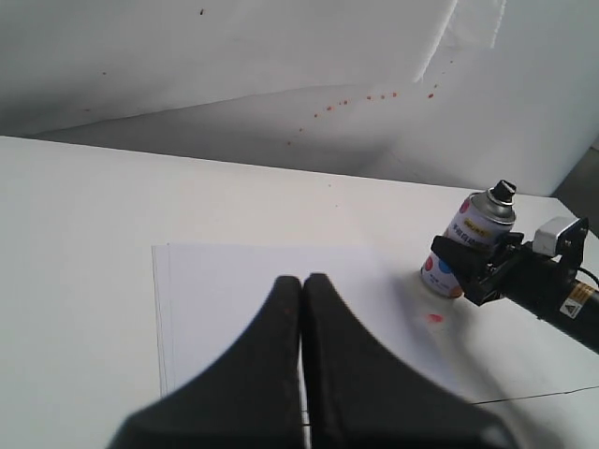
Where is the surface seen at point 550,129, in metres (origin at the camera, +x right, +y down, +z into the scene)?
(0.478, -0.140, 0.879)

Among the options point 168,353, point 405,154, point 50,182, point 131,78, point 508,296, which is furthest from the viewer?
point 405,154

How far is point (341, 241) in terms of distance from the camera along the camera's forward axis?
25.45 inches

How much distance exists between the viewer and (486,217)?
0.538 metres

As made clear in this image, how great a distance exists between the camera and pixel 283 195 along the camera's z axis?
0.690m

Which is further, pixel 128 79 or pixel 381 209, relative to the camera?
pixel 381 209

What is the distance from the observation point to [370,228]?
2.270 ft

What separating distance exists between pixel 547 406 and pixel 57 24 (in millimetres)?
753

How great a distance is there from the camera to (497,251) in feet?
1.760

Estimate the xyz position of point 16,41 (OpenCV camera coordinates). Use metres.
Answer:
(-0.363, -0.209, 0.600)

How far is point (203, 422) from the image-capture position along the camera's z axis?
5.4 centimetres

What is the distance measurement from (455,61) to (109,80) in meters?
0.544

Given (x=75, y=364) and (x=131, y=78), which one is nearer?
(x=75, y=364)

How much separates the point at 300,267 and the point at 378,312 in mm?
110

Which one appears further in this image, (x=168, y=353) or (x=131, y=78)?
(x=131, y=78)

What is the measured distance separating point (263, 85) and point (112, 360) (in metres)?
0.463

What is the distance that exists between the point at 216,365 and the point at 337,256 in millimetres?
552

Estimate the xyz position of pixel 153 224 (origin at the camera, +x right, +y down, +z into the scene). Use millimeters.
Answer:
(-174, 26, 560)

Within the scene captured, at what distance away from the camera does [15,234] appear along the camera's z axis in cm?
48.7

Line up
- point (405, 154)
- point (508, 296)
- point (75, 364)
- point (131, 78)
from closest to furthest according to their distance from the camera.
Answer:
point (75, 364) < point (508, 296) < point (131, 78) < point (405, 154)

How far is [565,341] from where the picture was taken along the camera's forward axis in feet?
2.055

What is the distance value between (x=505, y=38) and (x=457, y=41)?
0.274ft

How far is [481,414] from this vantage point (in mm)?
59
